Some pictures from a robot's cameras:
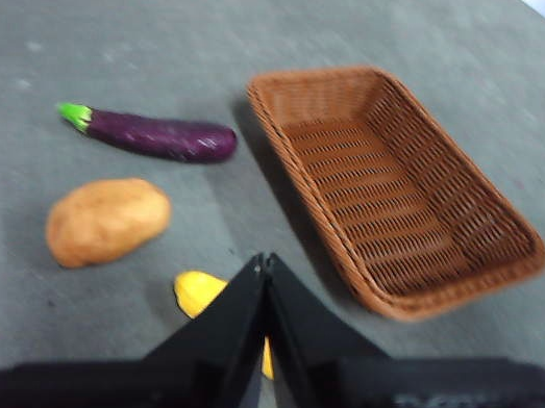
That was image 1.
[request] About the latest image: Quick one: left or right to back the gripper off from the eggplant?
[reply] Right.
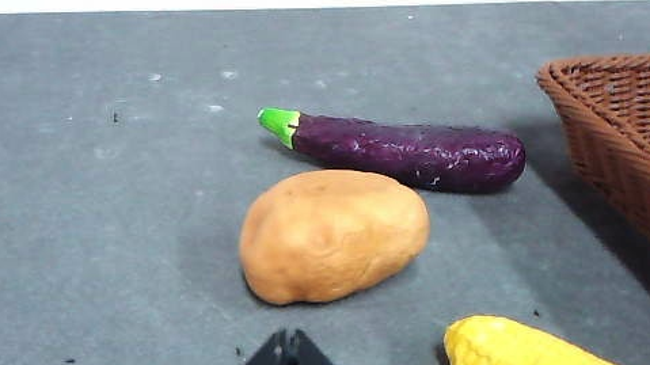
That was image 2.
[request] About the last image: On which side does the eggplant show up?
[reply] Right.
